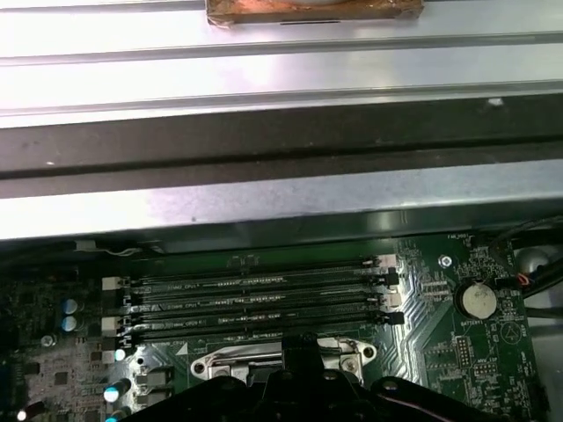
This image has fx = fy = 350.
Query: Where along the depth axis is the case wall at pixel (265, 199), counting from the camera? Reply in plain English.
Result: Roughly 5.7 centimetres.
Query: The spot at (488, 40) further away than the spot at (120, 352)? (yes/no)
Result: Yes
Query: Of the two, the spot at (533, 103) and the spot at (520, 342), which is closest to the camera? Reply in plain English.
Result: It's the spot at (533, 103).
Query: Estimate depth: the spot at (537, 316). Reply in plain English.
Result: It's about 21.7 centimetres away.
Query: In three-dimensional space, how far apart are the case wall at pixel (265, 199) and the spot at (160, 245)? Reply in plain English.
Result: About 14.1 centimetres.
